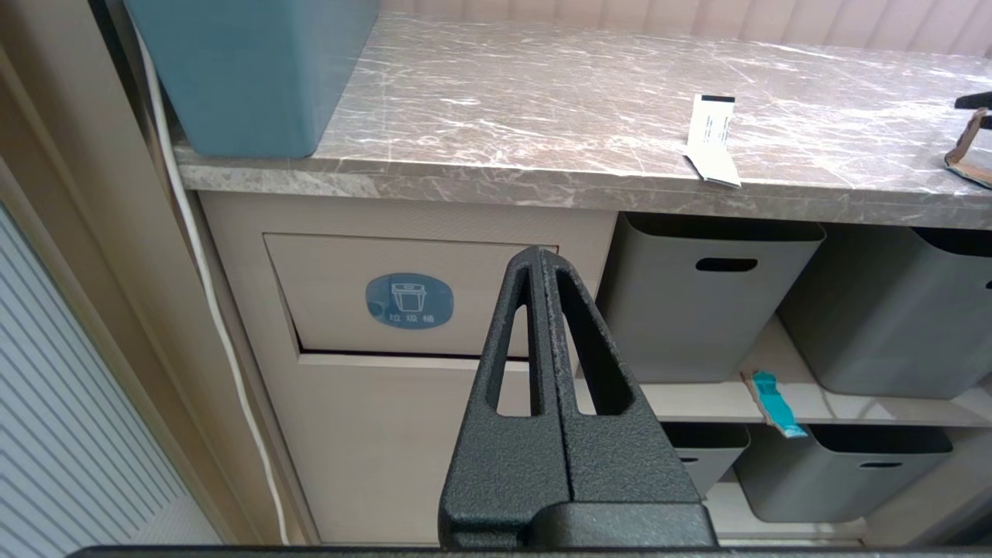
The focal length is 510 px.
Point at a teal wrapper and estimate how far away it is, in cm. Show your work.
Location: (771, 391)
Endpoints: (755, 372), (792, 438)
Apparent size = sqrt((792 - 755)^2 + (438 - 372)^2) = 76 px
Actual size ≈ 11.7 cm
Depth = focal length * actual size / apparent size = 510 * 11.7 / 76 = 78.5 cm
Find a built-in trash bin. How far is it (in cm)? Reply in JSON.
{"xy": [409, 300], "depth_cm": 59.6}
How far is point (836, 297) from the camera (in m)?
0.788
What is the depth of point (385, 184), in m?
0.437
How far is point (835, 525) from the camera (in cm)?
107.9
